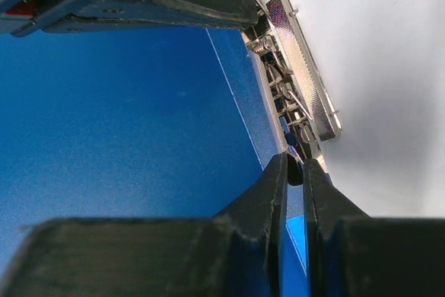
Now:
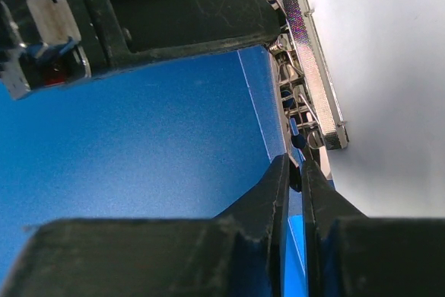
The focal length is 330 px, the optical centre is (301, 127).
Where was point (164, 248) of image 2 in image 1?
on the gripper
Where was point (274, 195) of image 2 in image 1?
on the gripper
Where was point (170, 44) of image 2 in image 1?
moved
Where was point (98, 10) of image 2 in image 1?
moved
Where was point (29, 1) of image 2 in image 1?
moved
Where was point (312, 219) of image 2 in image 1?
on the gripper
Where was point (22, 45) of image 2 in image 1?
moved
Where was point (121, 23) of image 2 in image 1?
moved
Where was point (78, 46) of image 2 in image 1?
moved
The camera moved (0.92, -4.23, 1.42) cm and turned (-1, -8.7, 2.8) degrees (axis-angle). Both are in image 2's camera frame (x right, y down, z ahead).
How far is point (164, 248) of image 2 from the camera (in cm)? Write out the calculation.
Match in image 1: it moves with the camera, so can't triangulate
Depth ≈ 3.2 cm
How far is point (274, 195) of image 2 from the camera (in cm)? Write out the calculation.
Match in image 1: it moves with the camera, so can't triangulate
Depth ≈ 9.7 cm
